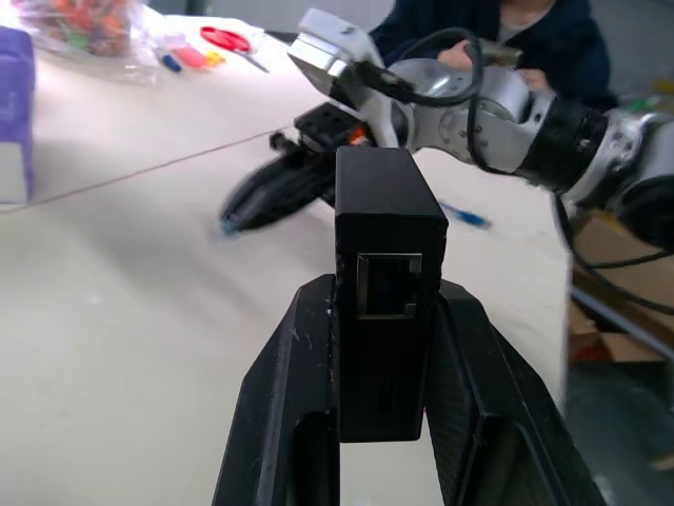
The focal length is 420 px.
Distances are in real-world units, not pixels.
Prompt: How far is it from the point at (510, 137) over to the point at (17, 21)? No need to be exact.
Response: Roughly 45 centimetres

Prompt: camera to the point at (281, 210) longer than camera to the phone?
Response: No phone in this image

